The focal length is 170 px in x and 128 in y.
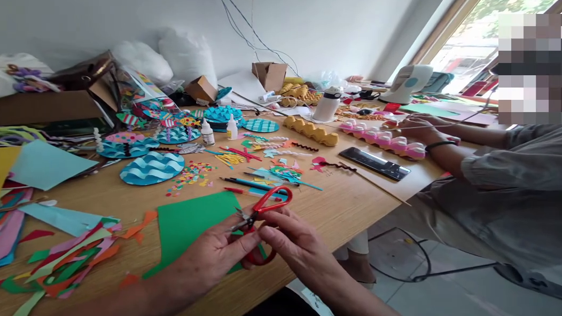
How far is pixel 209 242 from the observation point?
162mm

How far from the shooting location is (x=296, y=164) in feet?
1.549

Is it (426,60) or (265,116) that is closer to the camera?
(265,116)

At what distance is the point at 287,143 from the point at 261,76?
767mm

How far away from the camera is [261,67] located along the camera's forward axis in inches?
38.18

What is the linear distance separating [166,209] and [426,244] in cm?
142.6

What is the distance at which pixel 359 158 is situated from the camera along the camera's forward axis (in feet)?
1.785

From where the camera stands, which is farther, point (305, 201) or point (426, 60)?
point (426, 60)

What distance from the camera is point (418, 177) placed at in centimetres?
50.4

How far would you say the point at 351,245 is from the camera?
0.811 metres

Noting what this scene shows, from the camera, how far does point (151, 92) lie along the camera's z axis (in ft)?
1.605

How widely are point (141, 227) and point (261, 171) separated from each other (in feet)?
0.908

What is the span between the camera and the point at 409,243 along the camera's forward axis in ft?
3.653

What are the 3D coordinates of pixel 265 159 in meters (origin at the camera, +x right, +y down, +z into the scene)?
(-0.047, 0.004, 0.468)

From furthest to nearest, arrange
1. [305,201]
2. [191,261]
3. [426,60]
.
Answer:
[426,60] → [305,201] → [191,261]

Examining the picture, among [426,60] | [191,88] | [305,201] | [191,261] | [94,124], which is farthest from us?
[426,60]

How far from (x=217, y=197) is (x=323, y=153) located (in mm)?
353

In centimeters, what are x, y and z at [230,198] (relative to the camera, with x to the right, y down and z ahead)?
(-10.4, 11.1, 33.4)

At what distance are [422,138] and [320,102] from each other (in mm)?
400

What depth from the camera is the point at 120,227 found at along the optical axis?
0.801 ft

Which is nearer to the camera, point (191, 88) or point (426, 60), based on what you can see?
point (191, 88)

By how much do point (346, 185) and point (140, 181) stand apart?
1.550 feet

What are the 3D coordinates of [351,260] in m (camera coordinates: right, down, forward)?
(0.304, 0.610, 0.836)
